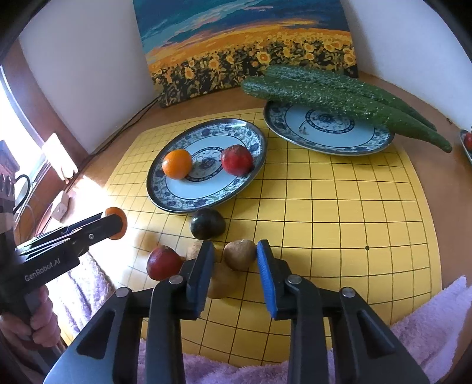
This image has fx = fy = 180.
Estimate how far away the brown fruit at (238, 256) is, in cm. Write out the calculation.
Real size ≈ 2.3 cm
Edge pixels: (237, 271), (240, 239)
Size in pixels = √((240 - 237)² + (271 - 239)²) = 32 px
Distance from the camera = focal length · real size / size in pixels = 180 · 2.3 / 32 = 12.9 cm
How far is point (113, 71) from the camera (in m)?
0.328
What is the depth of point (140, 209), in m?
0.200
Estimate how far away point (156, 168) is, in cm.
21.7
